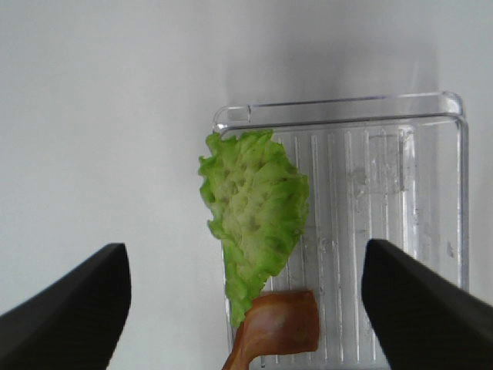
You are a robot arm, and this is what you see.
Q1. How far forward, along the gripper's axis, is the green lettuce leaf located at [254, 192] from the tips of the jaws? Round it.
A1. Close to 4 inches.

